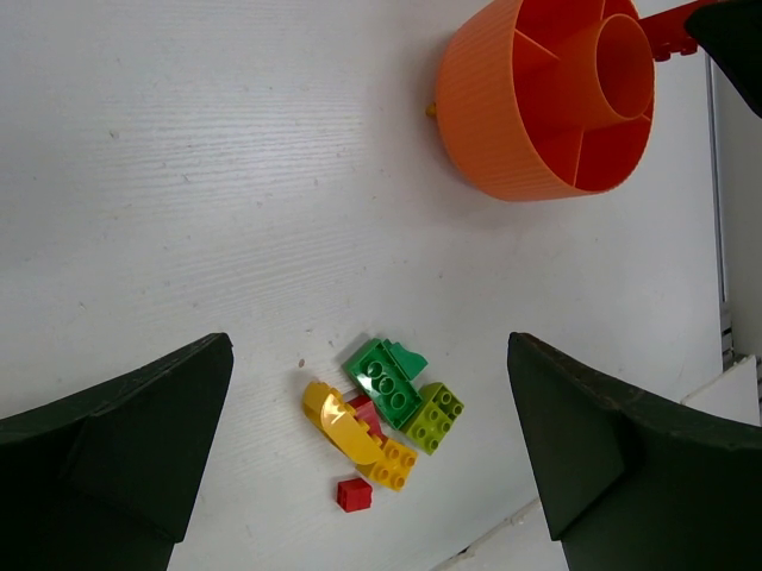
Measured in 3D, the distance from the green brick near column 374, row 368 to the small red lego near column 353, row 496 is 3.5in.
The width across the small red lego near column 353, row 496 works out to 0.9in.
